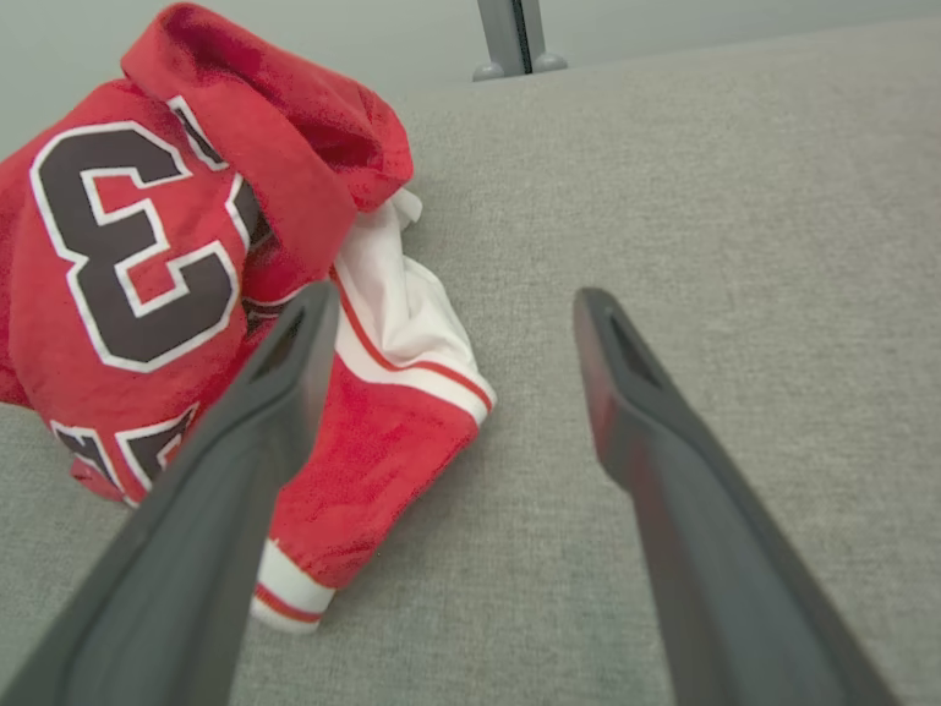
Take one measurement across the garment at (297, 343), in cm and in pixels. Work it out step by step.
Actual size ~ 15.6 cm
Opposite edges: (16, 153), (457, 451)
Size in the image = sqrt((457 - 16)**2 + (451 - 153)**2) = 532 px
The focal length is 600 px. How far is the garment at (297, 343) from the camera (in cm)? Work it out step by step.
Distance = focal length * actual size / size in the image = 600 * 15.6 / 532 = 17.6 cm
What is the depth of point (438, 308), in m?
0.22
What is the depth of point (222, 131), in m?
0.18
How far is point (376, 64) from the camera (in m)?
0.70
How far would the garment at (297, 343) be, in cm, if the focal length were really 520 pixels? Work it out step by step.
Distance = focal length * actual size / size in the image = 520 * 15.6 / 532 = 15.2 cm
